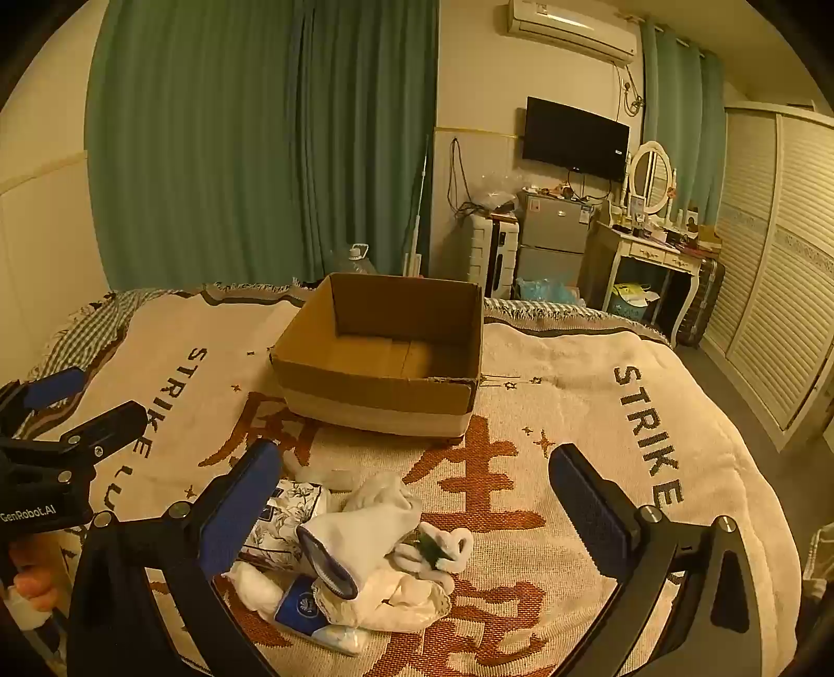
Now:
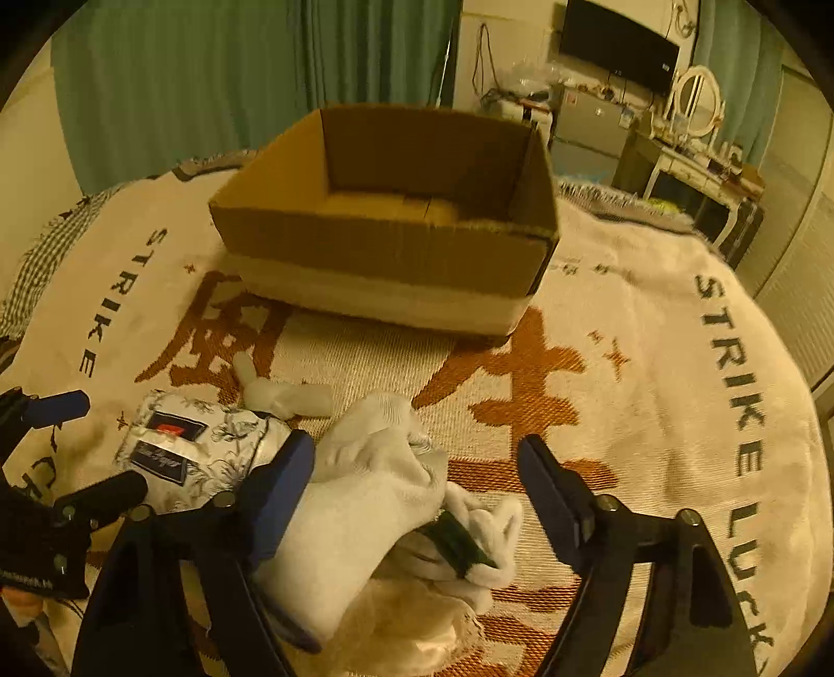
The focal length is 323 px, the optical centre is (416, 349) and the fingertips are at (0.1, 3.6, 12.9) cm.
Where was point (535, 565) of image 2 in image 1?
[486, 574]
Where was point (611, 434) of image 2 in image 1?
[540, 493]
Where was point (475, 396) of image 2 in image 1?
[441, 475]
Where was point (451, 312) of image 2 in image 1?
[422, 426]
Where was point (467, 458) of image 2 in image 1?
[437, 512]
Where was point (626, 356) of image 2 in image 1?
[552, 440]
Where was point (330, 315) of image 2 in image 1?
[347, 428]
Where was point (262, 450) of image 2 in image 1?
[319, 502]
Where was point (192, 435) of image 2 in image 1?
[274, 495]
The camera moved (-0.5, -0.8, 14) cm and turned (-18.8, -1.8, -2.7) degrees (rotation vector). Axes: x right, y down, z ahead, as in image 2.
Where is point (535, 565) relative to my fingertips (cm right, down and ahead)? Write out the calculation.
Same point in image 1: (486, 574)
Lens distortion: too large to triangulate
Depth by eye ≈ 15.1 cm
Right of the camera ≈ 7.1 cm
Down from the camera ≈ 12.9 cm
Offset = (right, down, depth) - fingertips = (7.1, 12.9, 15.1) - (0.1, 3.6, 12.9) = (7.0, 9.3, 2.2) cm
Would closing now pinch that exact spot? no
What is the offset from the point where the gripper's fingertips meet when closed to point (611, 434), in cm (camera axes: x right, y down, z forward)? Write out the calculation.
Same point in image 1: (540, 493)
Lens distortion: too large to triangulate
Depth by eye ≈ 20.5 cm
Right of the camera ≈ 14.7 cm
Down from the camera ≈ 6.4 cm
Offset = (right, down, depth) - fingertips = (14.7, 6.4, 20.5) - (0.1, 3.6, 12.9) = (14.6, 2.8, 7.6) cm
Would closing now pinch that exact spot? no
